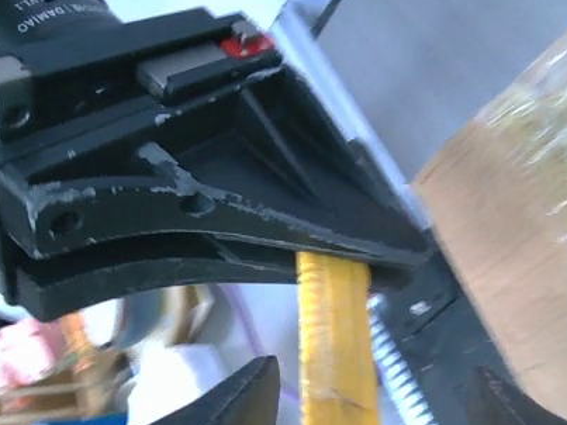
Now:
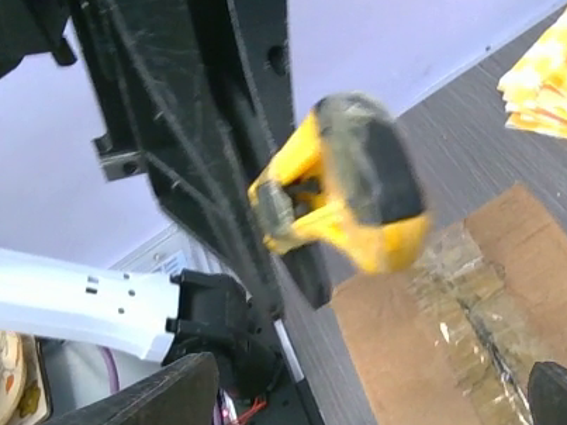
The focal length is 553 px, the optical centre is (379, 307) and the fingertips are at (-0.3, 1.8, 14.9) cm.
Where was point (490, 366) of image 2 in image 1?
out of view
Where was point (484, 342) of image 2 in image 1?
out of view
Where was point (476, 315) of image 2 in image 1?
out of view
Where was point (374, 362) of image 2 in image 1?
[488, 274]
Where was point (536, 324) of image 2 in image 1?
out of view
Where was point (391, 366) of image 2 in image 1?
[511, 279]
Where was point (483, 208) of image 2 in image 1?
out of view
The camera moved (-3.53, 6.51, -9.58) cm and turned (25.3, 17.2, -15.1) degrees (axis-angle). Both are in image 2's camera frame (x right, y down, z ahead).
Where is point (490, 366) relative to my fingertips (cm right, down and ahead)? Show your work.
In image 1: out of view, so can't triangulate
Depth ≈ 30.1 cm
Right of the camera = (x - centre x) · depth / focal length = (490 - 379) · 30.1 / 553 = 6.0 cm
Down from the camera = (y - centre y) · depth / focal length = (366 - 307) · 30.1 / 553 = 3.2 cm
Offset = (right, down, depth) - fingertips = (6.0, 3.2, 30.1) - (-0.3, 1.8, 14.9) = (6.3, 1.4, 15.2) cm
Between the fingers? no
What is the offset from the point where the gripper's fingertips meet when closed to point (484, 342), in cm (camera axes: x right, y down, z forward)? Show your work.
In image 1: out of view, so can't triangulate
Depth ≈ 30.9 cm
Right of the camera = (x - centre x) · depth / focal length = (484 - 379) · 30.9 / 553 = 5.9 cm
Down from the camera = (y - centre y) · depth / focal length = (342 - 307) · 30.9 / 553 = 2.0 cm
Offset = (right, down, depth) - fingertips = (5.9, 2.0, 30.9) - (-0.3, 1.8, 14.9) = (6.2, 0.2, 16.0) cm
Between the fingers? no
